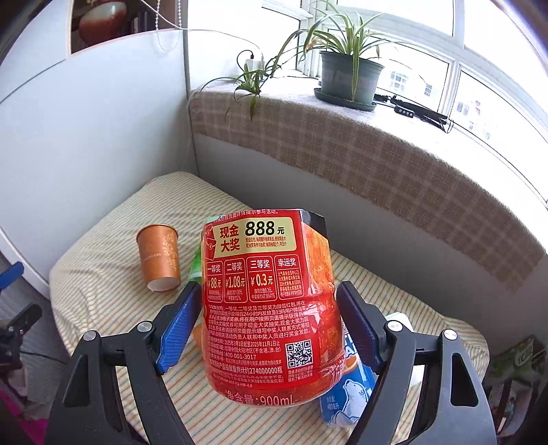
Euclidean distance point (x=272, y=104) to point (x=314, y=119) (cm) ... 9
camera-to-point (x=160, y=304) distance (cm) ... 26
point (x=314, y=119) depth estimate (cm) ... 33
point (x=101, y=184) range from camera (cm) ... 39
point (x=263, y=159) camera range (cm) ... 45
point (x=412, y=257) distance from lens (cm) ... 35
